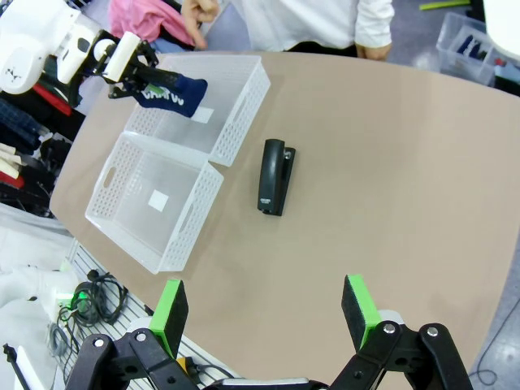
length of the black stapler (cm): 11.6
